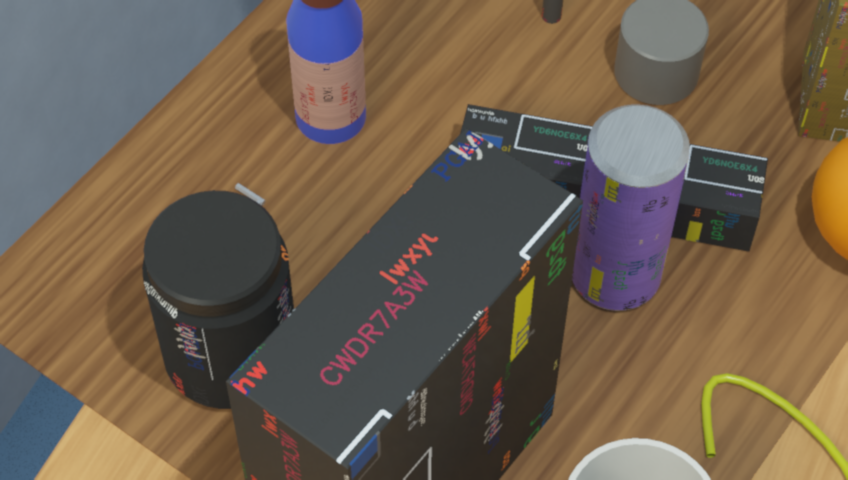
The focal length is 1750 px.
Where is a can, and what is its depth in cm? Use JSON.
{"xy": [628, 205], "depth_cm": 91.8}
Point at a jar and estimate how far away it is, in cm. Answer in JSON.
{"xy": [214, 288], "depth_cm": 88.6}
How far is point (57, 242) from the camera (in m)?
1.04
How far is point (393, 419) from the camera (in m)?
0.74
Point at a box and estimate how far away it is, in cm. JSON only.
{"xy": [422, 335], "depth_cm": 75.7}
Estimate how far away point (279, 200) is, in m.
1.05
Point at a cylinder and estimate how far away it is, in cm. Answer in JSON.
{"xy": [660, 50], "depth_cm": 105.9}
